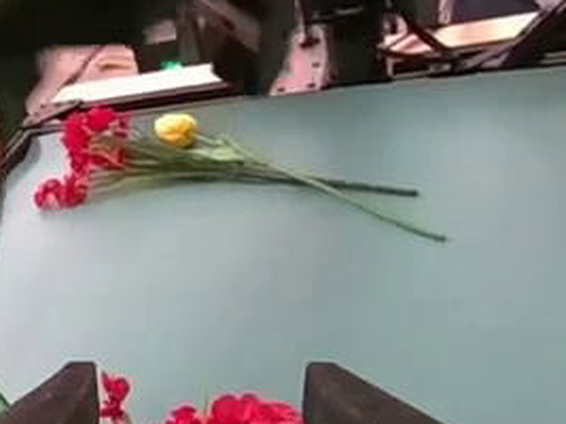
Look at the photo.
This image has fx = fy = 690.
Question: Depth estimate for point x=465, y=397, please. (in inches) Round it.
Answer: From the viewpoint of this photo, point x=465, y=397 is 15 in away.

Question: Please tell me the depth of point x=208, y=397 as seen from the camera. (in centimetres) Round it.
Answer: Seen from the camera, point x=208, y=397 lies at a depth of 41 cm.

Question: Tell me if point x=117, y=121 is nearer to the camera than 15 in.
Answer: no

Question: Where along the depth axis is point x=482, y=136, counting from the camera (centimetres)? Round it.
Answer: From where the picture was taken, point x=482, y=136 is about 62 cm away.

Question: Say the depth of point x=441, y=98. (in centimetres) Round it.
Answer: In this image, the depth of point x=441, y=98 is roughly 69 cm.

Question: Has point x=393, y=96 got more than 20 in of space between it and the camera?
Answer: yes

